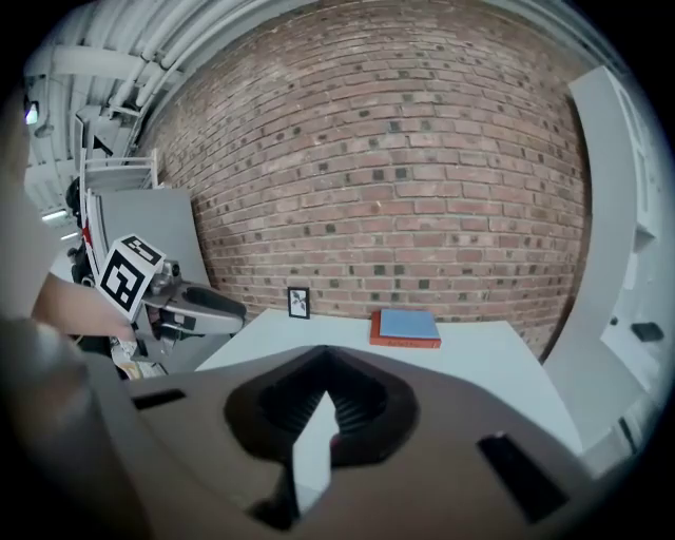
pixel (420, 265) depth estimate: 22.3 in
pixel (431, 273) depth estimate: 22.2 in
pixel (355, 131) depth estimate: 18.2 in
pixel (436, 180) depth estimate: 17.9 in
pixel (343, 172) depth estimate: 20.8 in
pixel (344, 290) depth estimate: 27.1 in
